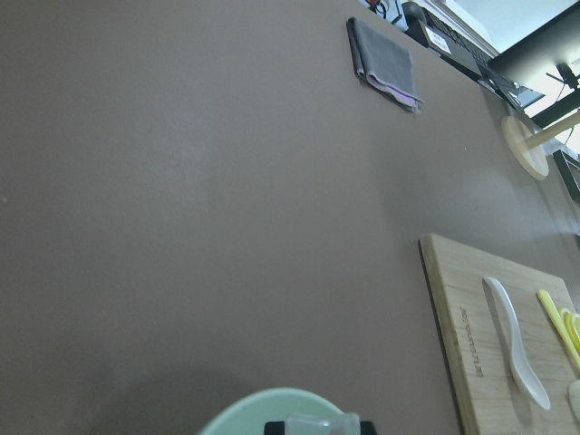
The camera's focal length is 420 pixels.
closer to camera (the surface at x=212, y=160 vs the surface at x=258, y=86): The surface at x=212, y=160.
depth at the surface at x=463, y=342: 41.5 centimeters.
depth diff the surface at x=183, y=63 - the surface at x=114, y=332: 12.9 centimeters.
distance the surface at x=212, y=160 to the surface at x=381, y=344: 21.2 centimeters.
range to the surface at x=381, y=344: 36.6 centimeters.
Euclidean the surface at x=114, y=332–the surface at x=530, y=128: 101.8 centimeters.
